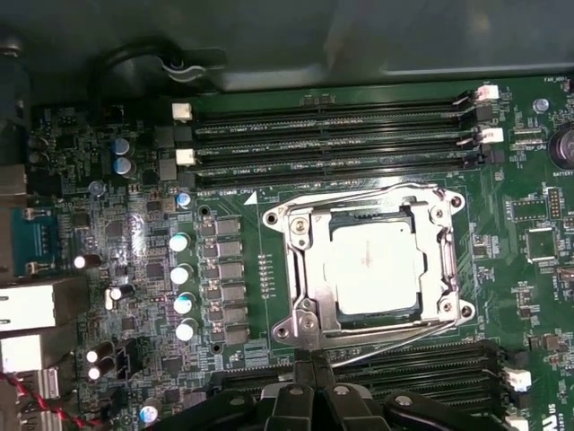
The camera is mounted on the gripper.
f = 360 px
Q1. So how far away from us is point (439, 71) in this picture (inches)?
A1. 6.9

Q2. So how far away from us is the cpu cover at pixel (300, 270) in this picture (inches)?
A2. 6.7

Q3. So how far away from us is point (304, 308) in this picture (inches)?
A3. 6.7

Q4. So how far away from us is point (142, 378) in this picture (inches)?
A4. 6.6

Q5. So how far away from us is point (236, 313) in this picture (inches)?
A5. 6.5

